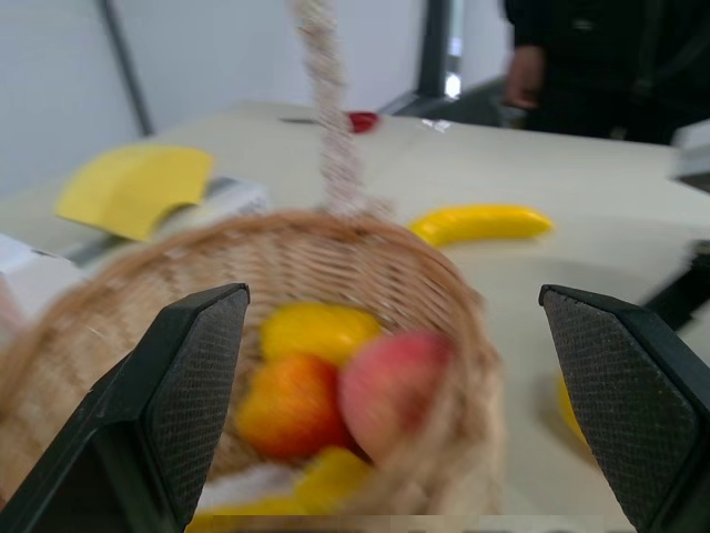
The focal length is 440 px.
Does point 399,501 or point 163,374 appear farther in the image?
point 399,501

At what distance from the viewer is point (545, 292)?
0.339 feet

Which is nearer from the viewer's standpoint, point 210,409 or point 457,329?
point 210,409

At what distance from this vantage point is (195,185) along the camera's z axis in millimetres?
406

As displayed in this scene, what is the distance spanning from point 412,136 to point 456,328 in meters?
0.60

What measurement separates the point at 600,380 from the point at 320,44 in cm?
16.7

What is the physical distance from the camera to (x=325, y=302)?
26.7cm

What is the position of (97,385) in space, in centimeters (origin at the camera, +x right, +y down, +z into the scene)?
(-3.8, 1.7, 6.3)

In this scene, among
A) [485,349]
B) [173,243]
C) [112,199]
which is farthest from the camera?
[112,199]

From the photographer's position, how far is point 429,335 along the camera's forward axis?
194mm

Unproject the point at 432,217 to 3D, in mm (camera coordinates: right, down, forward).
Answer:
(68, -45, 389)

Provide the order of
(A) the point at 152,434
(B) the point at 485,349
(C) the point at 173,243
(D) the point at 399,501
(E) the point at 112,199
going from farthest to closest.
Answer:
1. (E) the point at 112,199
2. (C) the point at 173,243
3. (B) the point at 485,349
4. (D) the point at 399,501
5. (A) the point at 152,434

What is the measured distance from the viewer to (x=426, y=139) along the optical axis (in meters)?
0.70

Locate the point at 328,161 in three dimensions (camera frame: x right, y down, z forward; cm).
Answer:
(-1.3, -5.3, 21.8)

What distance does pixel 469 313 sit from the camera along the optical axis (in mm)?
168

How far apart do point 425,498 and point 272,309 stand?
177 millimetres

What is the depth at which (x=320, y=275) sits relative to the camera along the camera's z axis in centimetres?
26.1

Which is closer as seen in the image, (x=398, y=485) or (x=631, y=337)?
(x=631, y=337)

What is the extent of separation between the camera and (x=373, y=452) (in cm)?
17.5

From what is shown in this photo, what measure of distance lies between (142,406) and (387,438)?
127 mm

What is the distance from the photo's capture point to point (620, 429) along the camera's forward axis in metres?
0.07

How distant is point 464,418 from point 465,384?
1.1 centimetres

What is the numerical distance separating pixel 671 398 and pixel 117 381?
79mm
